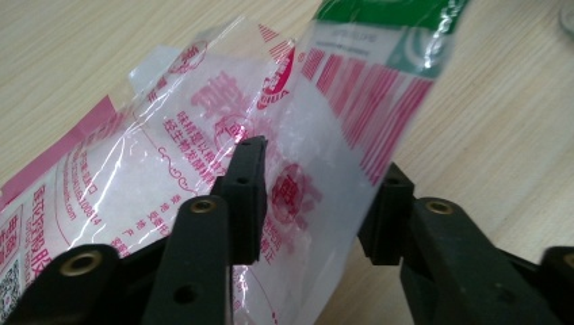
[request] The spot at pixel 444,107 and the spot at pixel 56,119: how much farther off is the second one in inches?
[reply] 2.1
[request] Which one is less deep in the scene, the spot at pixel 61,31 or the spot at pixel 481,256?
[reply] spot at pixel 481,256
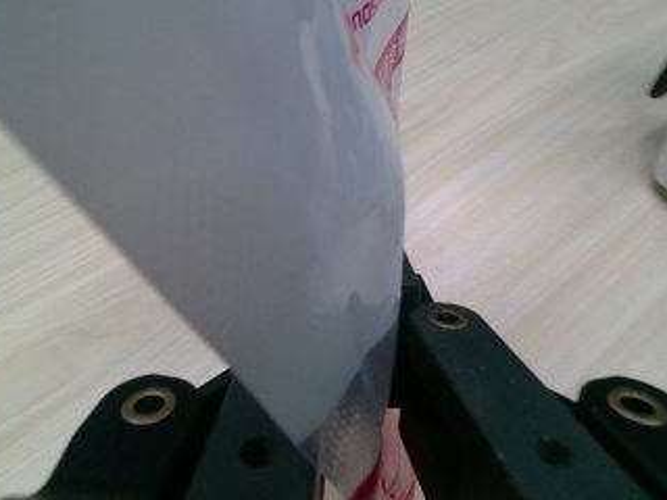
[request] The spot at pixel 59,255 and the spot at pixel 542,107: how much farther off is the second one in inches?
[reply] 2.0
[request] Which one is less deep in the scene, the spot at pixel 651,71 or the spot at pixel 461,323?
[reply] spot at pixel 461,323
